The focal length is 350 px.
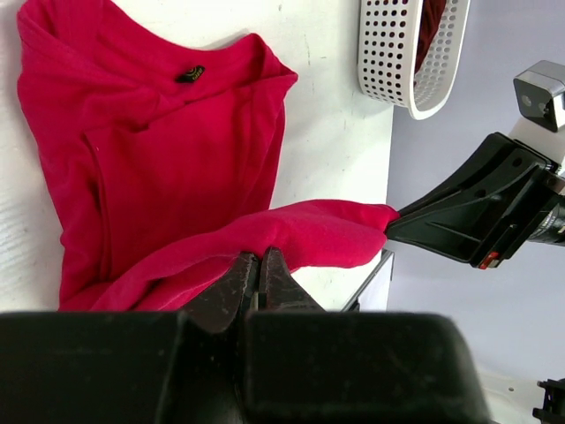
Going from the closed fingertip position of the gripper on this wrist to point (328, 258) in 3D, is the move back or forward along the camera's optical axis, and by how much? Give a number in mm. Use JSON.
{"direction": "forward", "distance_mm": 36}

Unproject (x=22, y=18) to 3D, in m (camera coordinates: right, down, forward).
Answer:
(-0.127, -0.099, 0.173)

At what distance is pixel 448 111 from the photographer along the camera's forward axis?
633 mm

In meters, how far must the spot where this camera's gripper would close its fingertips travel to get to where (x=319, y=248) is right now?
0.037

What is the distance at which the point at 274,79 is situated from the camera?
0.315m

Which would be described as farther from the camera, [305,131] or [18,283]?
[305,131]

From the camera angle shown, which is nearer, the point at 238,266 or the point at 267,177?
the point at 238,266

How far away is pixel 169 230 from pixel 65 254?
7.8 cm

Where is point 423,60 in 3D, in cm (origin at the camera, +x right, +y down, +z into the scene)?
(23.8, -25.0, 55.4)

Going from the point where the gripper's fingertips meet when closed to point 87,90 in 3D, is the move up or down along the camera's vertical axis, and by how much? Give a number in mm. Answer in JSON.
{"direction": "up", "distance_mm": 90}

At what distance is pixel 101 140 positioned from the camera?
21.7cm

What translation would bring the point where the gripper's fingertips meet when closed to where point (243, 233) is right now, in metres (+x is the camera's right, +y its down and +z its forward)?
(-0.009, -0.009, 0.002)

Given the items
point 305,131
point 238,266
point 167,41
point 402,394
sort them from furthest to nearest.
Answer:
point 305,131
point 167,41
point 238,266
point 402,394

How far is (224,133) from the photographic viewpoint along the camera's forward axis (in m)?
0.309

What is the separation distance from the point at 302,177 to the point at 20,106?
12.08 inches

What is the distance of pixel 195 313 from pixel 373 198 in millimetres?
625

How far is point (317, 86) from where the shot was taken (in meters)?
0.412

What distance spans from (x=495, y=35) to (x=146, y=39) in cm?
56.3

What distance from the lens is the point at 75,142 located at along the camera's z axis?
0.667ft

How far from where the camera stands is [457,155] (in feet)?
2.164

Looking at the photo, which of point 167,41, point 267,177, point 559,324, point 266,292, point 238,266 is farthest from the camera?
point 559,324

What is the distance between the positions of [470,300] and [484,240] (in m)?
0.599

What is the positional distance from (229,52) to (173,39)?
1.96 inches

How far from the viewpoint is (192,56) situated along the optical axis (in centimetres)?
26.1

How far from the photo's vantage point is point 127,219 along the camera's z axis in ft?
0.812

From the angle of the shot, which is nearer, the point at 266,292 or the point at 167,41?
the point at 266,292

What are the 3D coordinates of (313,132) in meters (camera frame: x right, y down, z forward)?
(0.048, -0.104, 0.434)
